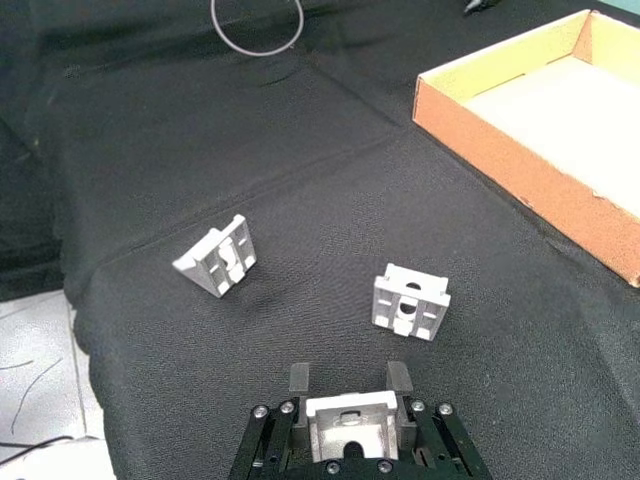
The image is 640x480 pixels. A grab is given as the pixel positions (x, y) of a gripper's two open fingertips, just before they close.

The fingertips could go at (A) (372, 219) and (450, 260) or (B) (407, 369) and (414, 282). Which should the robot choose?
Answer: B

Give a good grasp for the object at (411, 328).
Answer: [[343, 304], [469, 339]]

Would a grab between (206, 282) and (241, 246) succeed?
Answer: No

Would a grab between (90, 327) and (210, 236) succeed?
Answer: No

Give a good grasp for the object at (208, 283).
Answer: [[179, 311], [262, 223]]

